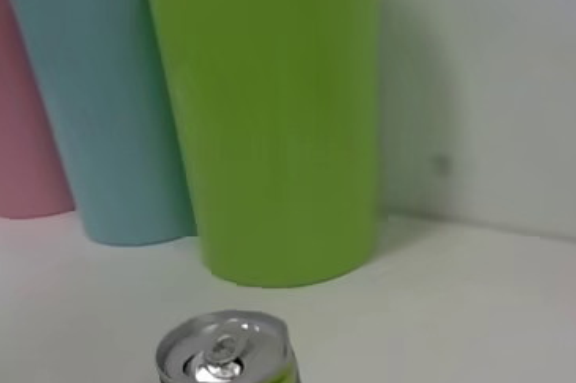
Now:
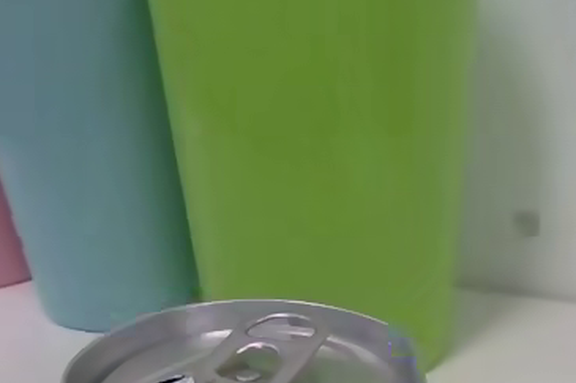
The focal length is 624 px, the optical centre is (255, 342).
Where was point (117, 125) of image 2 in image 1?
[133, 94]
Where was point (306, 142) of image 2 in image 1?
[250, 110]
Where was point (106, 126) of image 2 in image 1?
[125, 95]
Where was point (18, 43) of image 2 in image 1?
[62, 36]
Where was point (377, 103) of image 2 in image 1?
[295, 84]
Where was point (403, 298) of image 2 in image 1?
[325, 217]
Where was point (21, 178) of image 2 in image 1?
[66, 133]
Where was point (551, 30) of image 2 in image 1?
[447, 19]
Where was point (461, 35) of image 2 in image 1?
[356, 34]
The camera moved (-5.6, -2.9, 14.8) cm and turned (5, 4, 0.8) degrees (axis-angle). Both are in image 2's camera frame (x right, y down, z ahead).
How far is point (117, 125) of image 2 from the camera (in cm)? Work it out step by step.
In image 1: (133, 94)
Lens distortion: small
Without the rotation = (133, 94) rotated by (-5, -4, -0.8) degrees = (88, 154)
Parallax in x = 88 - 117 = -29 px
Pixels from centre = 88 - 255 = -167 px
Depth = (focal length * move right - pixels from centre * move ahead) / parallax = (624 * (-5.6) - (-167) * 14.8) / (-29) = (-3494.4 - (-2471.6)) / (-29) = -1022.8 / (-29) = 35.3 cm
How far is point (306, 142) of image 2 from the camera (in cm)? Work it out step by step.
In image 1: (250, 110)
Lens distortion: small
Without the rotation = (250, 110) rotated by (-5, -4, -0.8) degrees = (204, 170)
Parallax in x = 204 - 306 = -102 px
Pixels from centre = 204 - 255 = -51 px
Depth = (focal length * move right - pixels from centre * move ahead) / parallax = (624 * (-5.6) - (-51) * 14.8) / (-102) = (-3494.4 - (-754.8)) / (-102) = -2739.6 / (-102) = 26.9 cm
